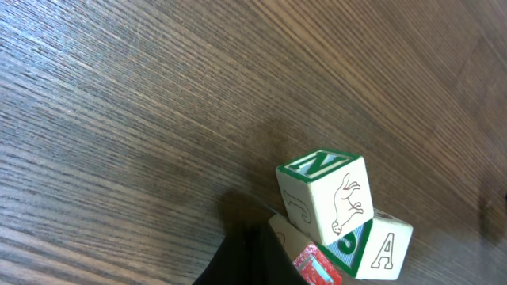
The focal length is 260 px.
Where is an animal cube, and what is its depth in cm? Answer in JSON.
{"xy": [322, 179], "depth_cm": 10.1}
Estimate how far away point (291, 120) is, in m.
0.126
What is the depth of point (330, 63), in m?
0.131
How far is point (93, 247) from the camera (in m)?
0.098
